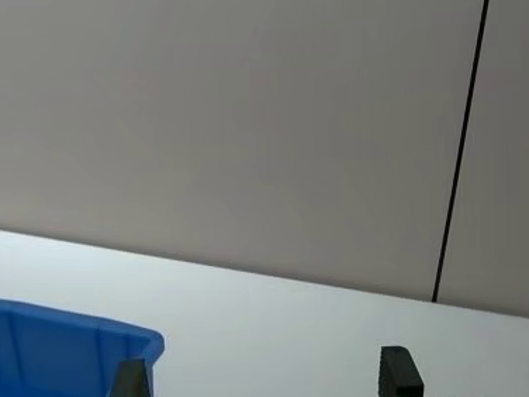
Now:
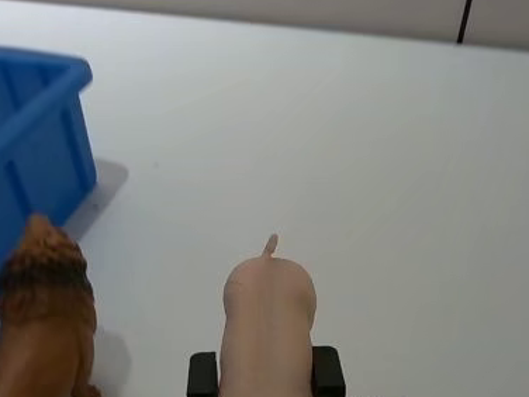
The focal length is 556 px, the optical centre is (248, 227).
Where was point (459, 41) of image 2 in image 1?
[433, 300]
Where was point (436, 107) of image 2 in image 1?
[419, 360]
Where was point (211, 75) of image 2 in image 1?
[239, 323]
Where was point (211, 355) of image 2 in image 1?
out of view
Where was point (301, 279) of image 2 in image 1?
out of view
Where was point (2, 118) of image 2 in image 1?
[86, 368]
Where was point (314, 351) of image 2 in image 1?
out of view
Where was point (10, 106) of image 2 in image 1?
[96, 360]
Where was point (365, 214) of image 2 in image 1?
out of view
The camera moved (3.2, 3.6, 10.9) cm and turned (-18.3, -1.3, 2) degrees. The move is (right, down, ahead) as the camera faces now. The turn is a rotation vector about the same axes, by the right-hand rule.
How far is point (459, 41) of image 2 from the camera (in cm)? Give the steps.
Match in image 1: (433, 300)
Lens distortion: small
With the camera's turn undone = (433, 300) rotated by (18.3, 1.3, -2) degrees = (449, 114)
Parallax in y = 114 - 41 = 73 px
Pixels from centre = 114 - 227 = -113 px
Depth = (focal length * move down - pixels from centre * move ahead) / parallax = (556 * 3.6 - (-113) * 10.9) / 73 = (2001.6 - (-1231.7)) / 73 = 3233.3 / 73 = 44.3 cm
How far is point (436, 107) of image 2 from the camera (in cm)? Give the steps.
Match in image 1: (419, 360)
Lens distortion: small
With the camera's turn undone = (419, 360) rotated by (18.3, 1.3, -2) degrees = (430, 174)
Parallax in y = 174 - 107 = 67 px
Pixels from centre = 174 - 227 = -53 px
Depth = (focal length * move down - pixels from centre * move ahead) / parallax = (556 * 3.6 - (-53) * 10.9) / 67 = (2001.6 - (-577.7)) / 67 = 2579.3 / 67 = 38.5 cm
